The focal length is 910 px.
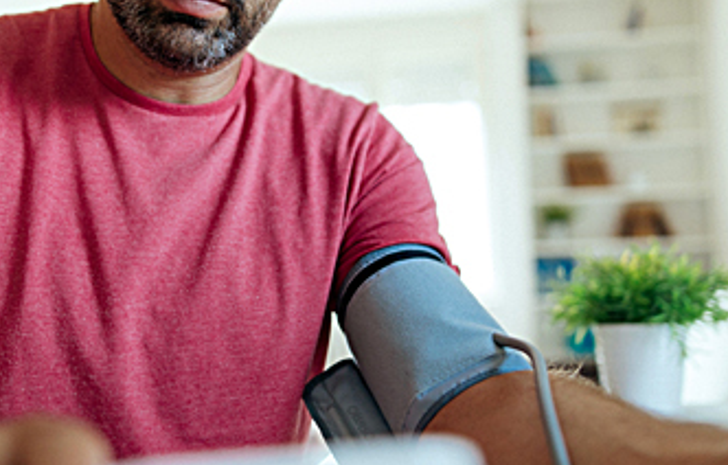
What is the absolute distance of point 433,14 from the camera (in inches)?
243

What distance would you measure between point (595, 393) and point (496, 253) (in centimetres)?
545

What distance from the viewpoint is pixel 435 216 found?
95 cm

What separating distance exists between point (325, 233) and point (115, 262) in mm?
207

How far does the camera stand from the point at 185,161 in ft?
3.06

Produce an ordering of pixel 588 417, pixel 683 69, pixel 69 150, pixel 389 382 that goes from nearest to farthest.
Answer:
pixel 588 417 → pixel 389 382 → pixel 69 150 → pixel 683 69

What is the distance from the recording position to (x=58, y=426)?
0.27m

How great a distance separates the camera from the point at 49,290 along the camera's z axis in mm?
843

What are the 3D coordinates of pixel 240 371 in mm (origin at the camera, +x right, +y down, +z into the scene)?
(-118, 132, 879)

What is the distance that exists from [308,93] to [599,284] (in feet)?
2.48

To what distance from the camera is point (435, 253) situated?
881 millimetres

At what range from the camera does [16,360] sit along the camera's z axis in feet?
2.69

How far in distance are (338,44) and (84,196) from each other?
5597mm

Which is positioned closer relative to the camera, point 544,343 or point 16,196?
point 16,196

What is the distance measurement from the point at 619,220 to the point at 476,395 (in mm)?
5262

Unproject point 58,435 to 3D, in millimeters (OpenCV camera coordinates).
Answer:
(-88, 58, 264)

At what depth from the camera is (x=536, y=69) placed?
576 cm

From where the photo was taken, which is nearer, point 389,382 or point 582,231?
point 389,382

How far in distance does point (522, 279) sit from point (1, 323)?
5221mm

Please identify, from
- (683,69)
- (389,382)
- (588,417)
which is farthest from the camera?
(683,69)

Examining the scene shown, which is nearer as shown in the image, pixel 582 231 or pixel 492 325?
pixel 492 325

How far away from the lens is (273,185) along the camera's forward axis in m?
0.95

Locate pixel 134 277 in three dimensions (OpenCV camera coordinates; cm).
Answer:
(-22, 4, 86)
